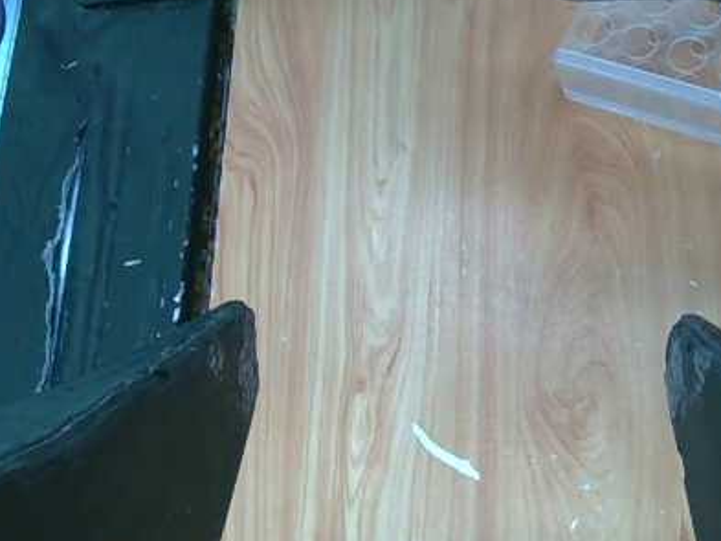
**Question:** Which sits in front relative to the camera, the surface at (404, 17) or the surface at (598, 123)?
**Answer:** the surface at (598, 123)

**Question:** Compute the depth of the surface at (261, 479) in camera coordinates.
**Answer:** 339 millimeters

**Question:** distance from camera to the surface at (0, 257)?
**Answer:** 417 millimeters

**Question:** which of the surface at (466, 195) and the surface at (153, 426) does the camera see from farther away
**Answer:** the surface at (466, 195)

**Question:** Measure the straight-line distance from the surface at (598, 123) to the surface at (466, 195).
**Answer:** 63 millimeters

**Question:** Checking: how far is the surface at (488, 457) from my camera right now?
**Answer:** 302 millimeters

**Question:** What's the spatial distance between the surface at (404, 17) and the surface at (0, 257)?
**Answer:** 229 millimeters

